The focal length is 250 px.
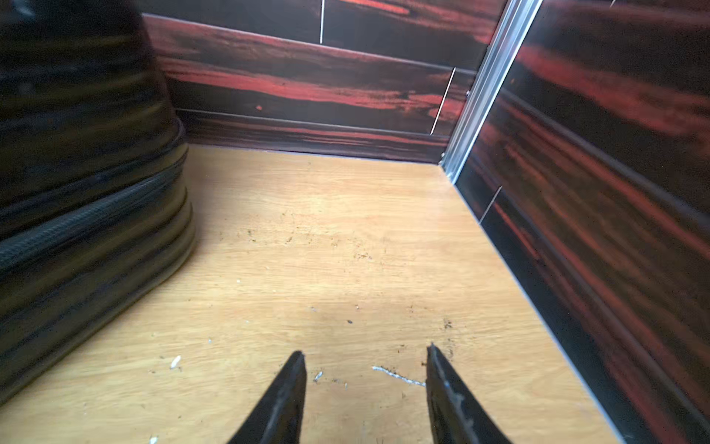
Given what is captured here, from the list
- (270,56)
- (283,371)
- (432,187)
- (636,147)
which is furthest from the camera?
(432,187)

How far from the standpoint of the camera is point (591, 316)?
275mm

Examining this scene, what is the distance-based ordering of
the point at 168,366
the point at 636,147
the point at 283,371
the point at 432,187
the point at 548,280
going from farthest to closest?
the point at 432,187 → the point at 548,280 → the point at 636,147 → the point at 168,366 → the point at 283,371

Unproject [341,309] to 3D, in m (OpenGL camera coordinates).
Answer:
(-0.014, -0.082, -0.246)

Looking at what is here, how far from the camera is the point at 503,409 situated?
20.7 centimetres

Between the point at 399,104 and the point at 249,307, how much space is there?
378mm

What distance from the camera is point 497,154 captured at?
415mm

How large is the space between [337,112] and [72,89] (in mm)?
340

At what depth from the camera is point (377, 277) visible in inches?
11.07

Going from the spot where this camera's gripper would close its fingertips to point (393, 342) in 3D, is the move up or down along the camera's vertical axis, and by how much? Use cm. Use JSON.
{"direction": "down", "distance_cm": 5.5}

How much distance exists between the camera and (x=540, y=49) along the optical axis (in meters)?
0.345

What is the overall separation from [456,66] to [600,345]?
0.401m

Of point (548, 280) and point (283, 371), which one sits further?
point (548, 280)

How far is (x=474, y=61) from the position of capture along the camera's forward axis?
1.346 feet

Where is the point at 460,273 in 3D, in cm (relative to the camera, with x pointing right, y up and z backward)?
(13.1, -6.1, -30.8)

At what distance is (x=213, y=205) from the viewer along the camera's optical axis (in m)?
0.317

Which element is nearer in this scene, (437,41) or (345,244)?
(345,244)

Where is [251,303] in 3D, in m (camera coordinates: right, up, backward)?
(-0.098, -0.073, -0.234)

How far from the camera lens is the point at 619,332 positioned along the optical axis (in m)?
0.251

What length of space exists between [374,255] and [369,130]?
24.7cm

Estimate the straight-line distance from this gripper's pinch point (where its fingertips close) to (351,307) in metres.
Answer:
0.157

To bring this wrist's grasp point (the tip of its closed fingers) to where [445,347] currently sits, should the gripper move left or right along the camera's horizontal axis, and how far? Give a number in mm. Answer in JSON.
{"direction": "right", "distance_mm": 85}

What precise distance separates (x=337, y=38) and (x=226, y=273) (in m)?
0.334

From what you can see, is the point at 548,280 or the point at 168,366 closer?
the point at 168,366

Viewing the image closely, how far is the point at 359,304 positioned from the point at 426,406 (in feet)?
0.315

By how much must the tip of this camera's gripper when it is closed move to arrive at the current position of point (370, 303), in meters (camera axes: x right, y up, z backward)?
(0.016, -0.029, -0.161)

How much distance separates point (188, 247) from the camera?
9.41 inches
